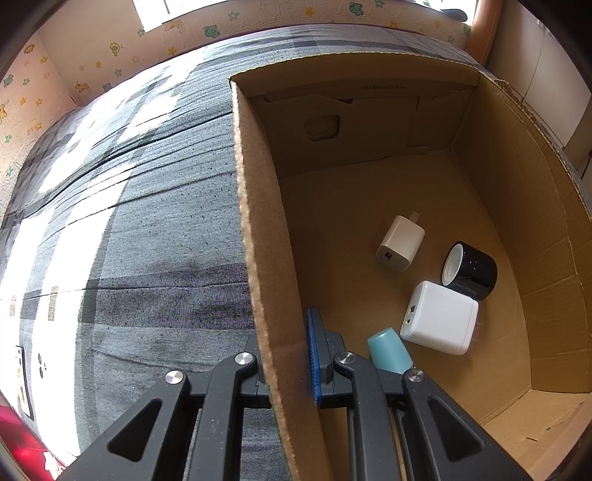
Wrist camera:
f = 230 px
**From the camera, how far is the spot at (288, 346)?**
7.2 centimeters

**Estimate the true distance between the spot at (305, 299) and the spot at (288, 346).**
9.5 centimeters

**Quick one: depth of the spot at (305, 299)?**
16.6 centimeters

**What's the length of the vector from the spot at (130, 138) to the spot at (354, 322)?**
47.5 centimeters

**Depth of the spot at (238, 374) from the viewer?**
7.3 centimeters

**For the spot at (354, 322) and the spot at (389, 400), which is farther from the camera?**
the spot at (354, 322)

